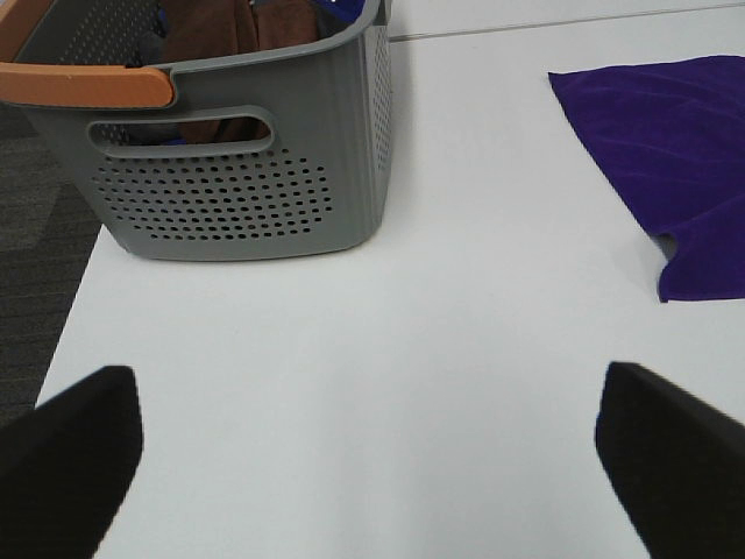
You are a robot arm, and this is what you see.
how much further does the gripper need to advance to be level with the orange handle at (80, 83)
[inches] Just the number. -> 10.2
how do i move the hand so it points straight at the orange handle at (80, 83), left/right and up/down
[inches] Just the number. Positive means right and down. -> -6.6, -1.8
